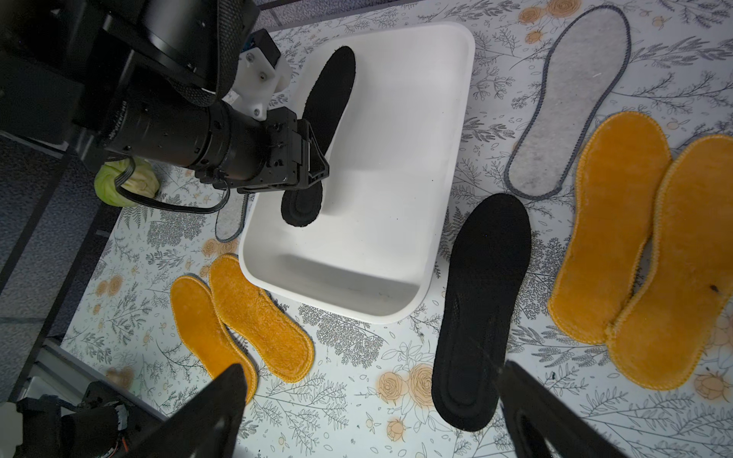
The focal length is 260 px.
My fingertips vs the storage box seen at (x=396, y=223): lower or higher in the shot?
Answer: Lower.
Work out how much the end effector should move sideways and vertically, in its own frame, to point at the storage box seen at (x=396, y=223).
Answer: Right: 3.4 centimeters, then down: 5.6 centimeters.
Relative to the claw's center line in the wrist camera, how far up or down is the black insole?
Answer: Up: 8.7 centimeters.
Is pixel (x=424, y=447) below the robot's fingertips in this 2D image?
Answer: Yes.
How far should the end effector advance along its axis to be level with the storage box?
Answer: 24.7 centimeters.
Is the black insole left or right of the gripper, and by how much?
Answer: Left: 4.9 centimeters.
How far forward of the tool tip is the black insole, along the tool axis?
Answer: 30.7 centimeters.
